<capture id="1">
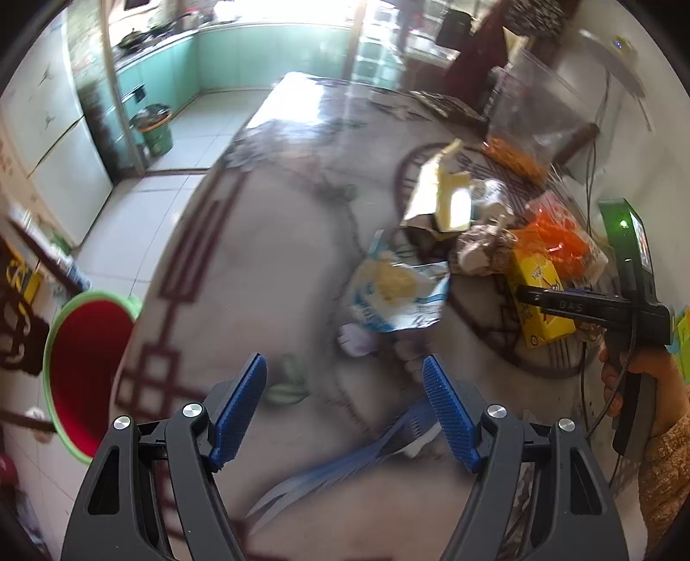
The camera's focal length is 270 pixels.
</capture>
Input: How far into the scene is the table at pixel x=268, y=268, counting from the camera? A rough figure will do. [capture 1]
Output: 23cm.
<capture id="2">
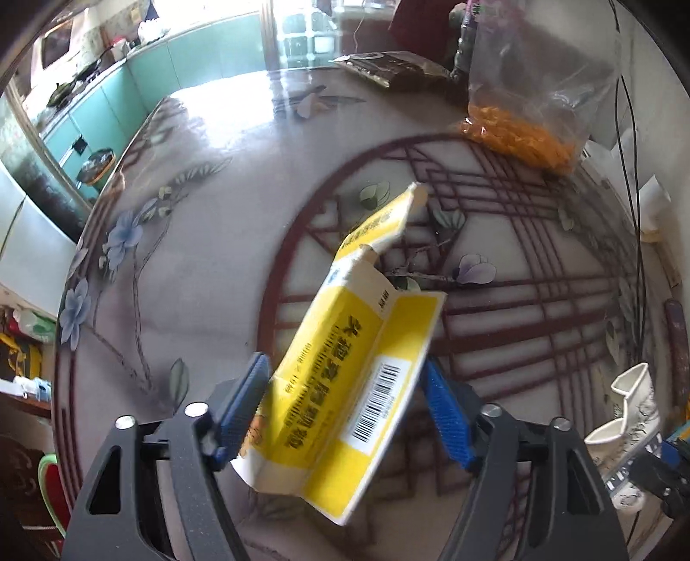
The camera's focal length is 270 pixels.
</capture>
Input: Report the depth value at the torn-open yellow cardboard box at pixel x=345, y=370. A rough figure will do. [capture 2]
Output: 11cm.
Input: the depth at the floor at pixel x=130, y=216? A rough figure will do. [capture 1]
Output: 108cm.
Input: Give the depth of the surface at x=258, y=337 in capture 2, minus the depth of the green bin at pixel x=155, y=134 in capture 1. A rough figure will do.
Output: -103cm.
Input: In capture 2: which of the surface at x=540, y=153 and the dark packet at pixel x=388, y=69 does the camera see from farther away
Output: The dark packet at pixel x=388, y=69.
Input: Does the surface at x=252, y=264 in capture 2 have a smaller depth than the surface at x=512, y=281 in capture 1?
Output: Yes.
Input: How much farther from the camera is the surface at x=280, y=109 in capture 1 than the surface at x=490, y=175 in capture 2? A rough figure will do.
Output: 16cm.
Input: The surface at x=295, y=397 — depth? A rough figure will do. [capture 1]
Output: 19cm.
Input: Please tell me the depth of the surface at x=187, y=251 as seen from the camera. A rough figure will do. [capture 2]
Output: 17cm.
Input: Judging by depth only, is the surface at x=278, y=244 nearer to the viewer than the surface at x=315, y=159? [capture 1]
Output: Yes.
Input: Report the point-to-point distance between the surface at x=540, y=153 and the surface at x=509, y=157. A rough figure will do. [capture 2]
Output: 4cm.
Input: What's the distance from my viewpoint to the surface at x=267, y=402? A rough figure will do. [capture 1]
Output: 18cm.
